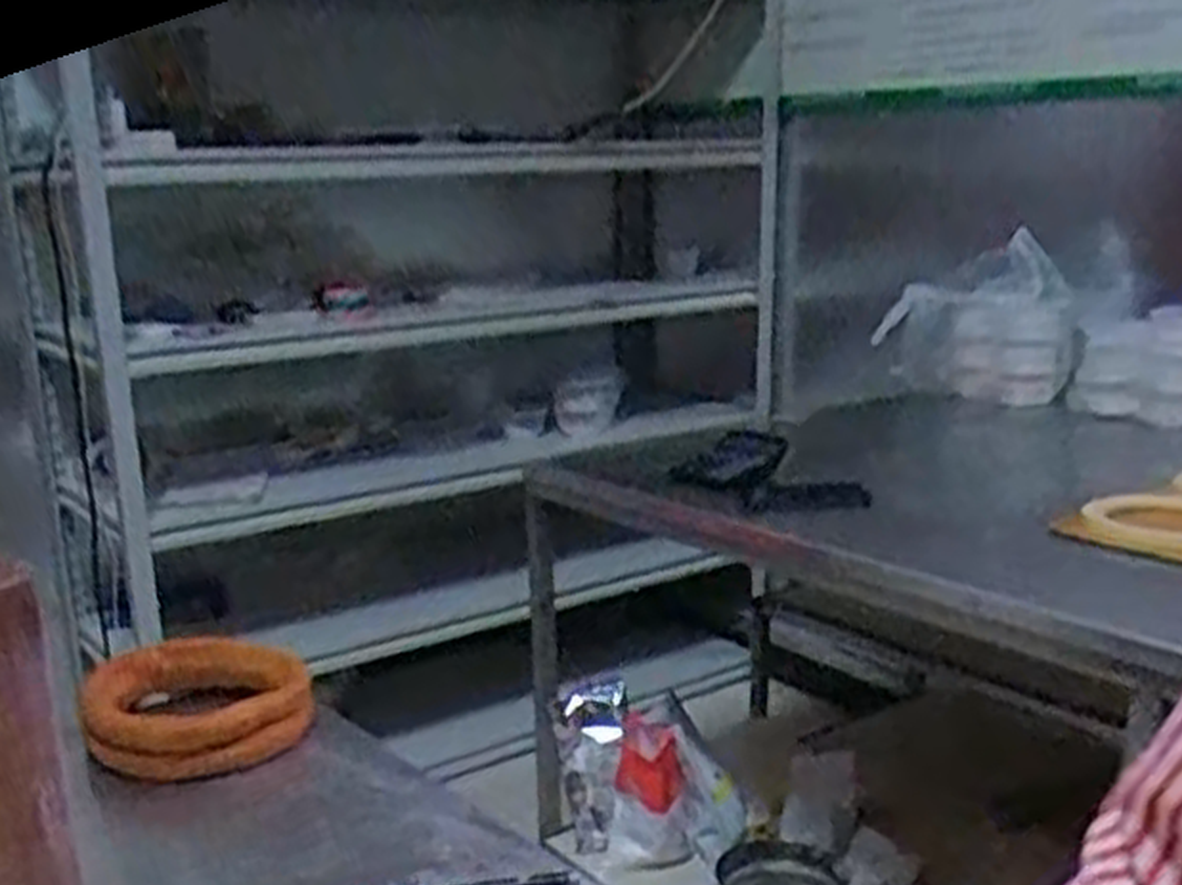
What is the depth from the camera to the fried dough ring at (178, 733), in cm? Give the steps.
Opposite edges: (81, 727), (313, 687)
Physical span parallel to the image plane ~ 19.5 cm
Span in pixels = sqrt((313 - 81)**2 + (727 - 687)**2) = 235 px
Focal length ~ 1260 px
Distance = focal length * physical span / span in pixels = 1260 * 19.5 / 235 = 104.6 cm
